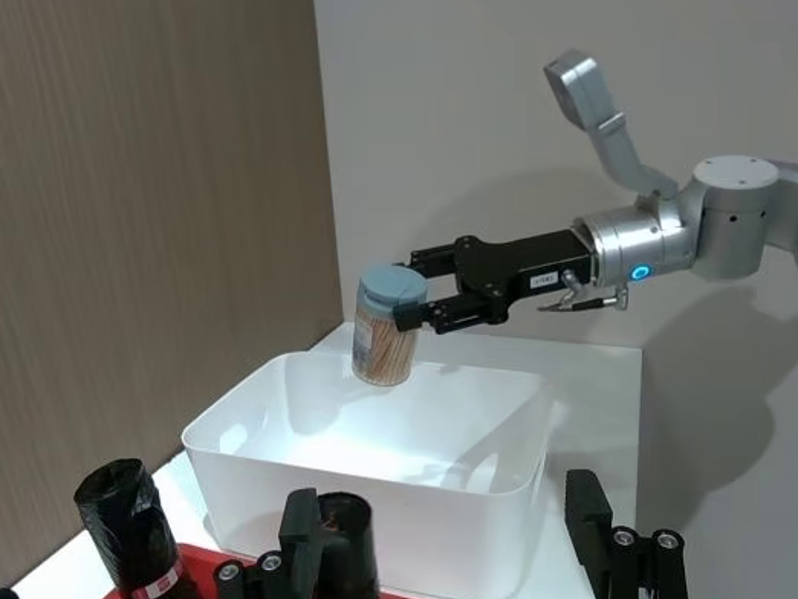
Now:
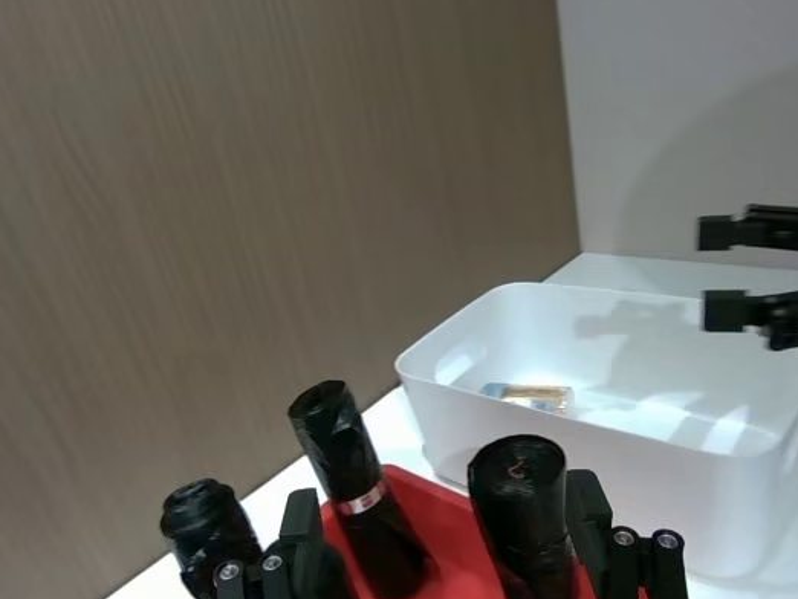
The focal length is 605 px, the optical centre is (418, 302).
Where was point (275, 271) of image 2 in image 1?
[36, 342]
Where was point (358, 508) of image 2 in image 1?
[155, 592]
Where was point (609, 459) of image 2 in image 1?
[390, 511]
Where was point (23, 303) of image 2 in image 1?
out of view
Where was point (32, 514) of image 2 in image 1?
out of view
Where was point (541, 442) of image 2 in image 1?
[348, 497]
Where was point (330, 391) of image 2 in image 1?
[125, 472]
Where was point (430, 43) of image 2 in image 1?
[210, 119]
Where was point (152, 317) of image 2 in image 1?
out of view
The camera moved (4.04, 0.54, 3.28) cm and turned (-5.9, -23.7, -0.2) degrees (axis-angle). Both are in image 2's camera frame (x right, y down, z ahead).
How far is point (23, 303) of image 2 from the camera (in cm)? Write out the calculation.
Same point in image 1: out of view, so can't triangulate
Estimated depth ≈ 42.3 cm
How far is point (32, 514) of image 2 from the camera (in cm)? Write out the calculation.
Same point in image 1: out of view, so can't triangulate
Estimated depth ≈ 44.4 cm
